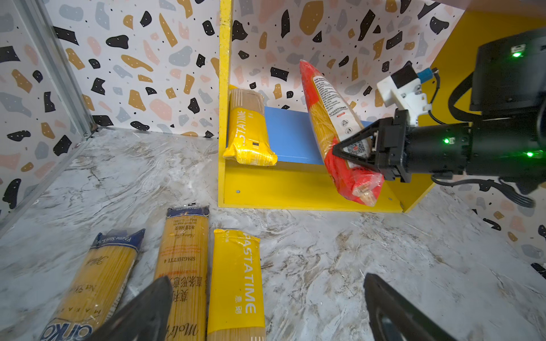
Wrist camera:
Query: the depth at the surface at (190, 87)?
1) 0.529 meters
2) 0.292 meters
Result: 1
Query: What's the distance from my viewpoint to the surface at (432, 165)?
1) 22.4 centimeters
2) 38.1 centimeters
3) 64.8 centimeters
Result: 1
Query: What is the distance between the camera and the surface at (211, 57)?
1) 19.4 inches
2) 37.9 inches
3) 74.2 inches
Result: 1
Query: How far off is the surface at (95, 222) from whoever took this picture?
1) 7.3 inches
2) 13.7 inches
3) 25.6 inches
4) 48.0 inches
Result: 2
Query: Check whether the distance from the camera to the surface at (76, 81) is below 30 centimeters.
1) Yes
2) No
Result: 2
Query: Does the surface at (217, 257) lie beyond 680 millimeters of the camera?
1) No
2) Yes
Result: 1
